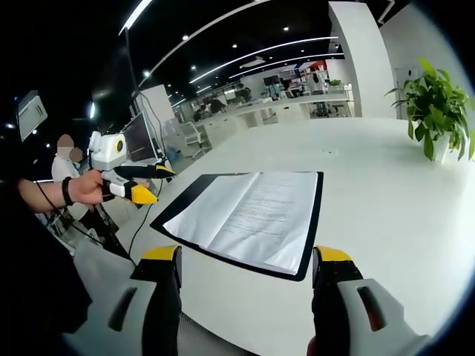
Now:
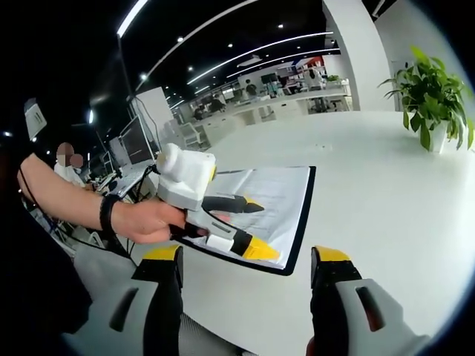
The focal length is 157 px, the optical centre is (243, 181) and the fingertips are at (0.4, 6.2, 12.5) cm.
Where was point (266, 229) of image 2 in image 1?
[277, 234]
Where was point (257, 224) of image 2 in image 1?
[267, 229]
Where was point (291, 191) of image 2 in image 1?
[300, 196]
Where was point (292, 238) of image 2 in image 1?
[304, 243]
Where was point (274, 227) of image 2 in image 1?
[286, 232]
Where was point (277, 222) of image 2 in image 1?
[288, 227]
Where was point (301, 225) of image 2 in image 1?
[312, 231]
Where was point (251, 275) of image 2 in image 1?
[255, 278]
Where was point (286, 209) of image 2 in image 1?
[297, 214]
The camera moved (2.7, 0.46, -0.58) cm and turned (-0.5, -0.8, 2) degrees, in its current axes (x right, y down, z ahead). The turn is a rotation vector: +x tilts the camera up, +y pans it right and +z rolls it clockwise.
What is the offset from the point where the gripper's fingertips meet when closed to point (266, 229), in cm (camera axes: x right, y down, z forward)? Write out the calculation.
Same point in image 1: (277, 234)
Lens distortion: too large to triangulate
Estimated depth ≈ 28.2 cm
Right of the camera ≈ 4.3 cm
Down from the camera ≈ 9.1 cm
Offset = (right, down, depth) - fingertips = (4.3, 9.1, 28.2) - (0.4, 6.2, 12.5) = (3.9, 2.9, 15.7) cm
If I closed now, would that point be between the fingertips? no
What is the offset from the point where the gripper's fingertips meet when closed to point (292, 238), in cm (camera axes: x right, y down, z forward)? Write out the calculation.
Same point in image 1: (304, 243)
Lens distortion: too large to triangulate
Estimated depth ≈ 24.7 cm
Right of the camera ≈ 8.5 cm
Down from the camera ≈ 9.8 cm
Offset = (right, down, depth) - fingertips = (8.5, 9.8, 24.7) - (0.4, 6.2, 12.5) = (8.1, 3.6, 12.2) cm
If I closed now, would that point be between the fingertips? no
